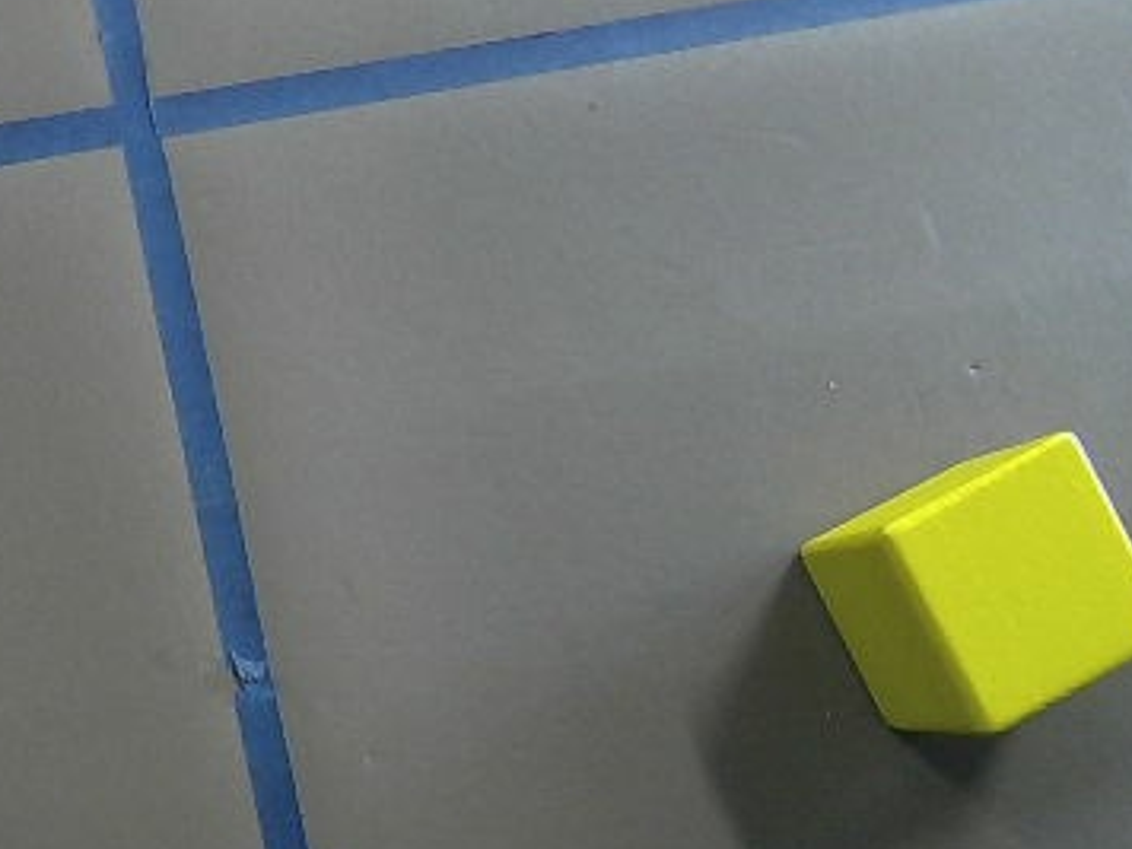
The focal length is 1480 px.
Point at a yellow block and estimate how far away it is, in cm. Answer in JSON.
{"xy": [990, 586], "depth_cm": 31.1}
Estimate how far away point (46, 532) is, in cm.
34.3
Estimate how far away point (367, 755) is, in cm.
34.6
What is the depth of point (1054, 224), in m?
0.370
